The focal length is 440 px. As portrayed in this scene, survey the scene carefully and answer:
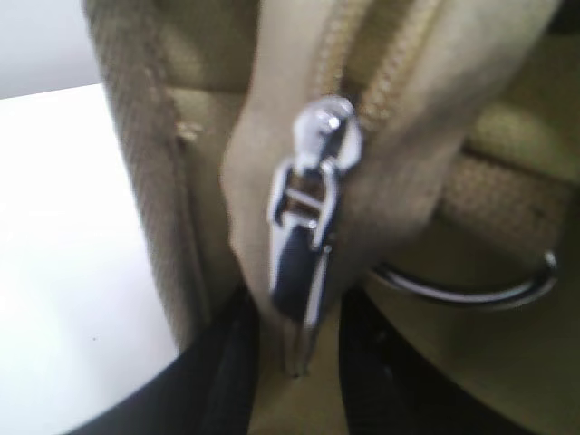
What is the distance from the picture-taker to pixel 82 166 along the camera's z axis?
0.295m

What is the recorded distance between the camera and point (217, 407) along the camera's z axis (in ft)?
0.227

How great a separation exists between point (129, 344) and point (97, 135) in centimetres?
18.8

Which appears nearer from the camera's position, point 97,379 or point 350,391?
point 350,391

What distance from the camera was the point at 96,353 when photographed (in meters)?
0.188

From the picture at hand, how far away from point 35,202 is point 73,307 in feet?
0.290

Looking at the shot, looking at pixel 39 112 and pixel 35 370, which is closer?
pixel 35 370

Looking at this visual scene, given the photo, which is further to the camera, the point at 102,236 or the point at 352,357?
the point at 102,236

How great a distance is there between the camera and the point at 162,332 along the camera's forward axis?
0.200 m

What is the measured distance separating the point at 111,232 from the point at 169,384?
0.627ft

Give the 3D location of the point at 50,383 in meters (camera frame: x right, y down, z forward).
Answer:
(-0.094, 0.071, 0.176)

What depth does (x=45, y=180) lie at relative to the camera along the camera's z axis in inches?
10.97

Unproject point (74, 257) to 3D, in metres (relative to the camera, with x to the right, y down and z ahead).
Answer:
(-0.110, 0.028, 0.230)

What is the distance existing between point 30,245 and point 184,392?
0.658 feet

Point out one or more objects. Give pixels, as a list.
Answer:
- metal ring (472, 289)
- zipper (381, 82)

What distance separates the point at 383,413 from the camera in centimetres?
7.1

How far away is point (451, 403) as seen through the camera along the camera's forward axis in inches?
2.74

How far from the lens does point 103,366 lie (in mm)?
184
